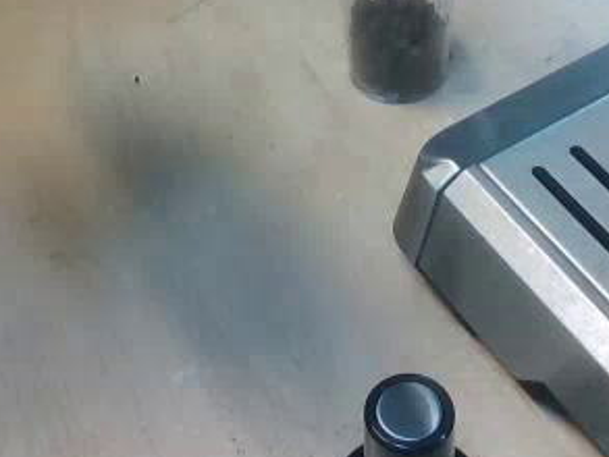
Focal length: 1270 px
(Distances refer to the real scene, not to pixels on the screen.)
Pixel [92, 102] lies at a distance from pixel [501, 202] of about 19.5 cm.
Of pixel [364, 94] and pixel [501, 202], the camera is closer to pixel [501, 202].
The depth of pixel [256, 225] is 47.6 cm.
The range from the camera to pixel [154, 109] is 51.7 cm.
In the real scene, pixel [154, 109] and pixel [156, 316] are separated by 10.2 cm, point to point.
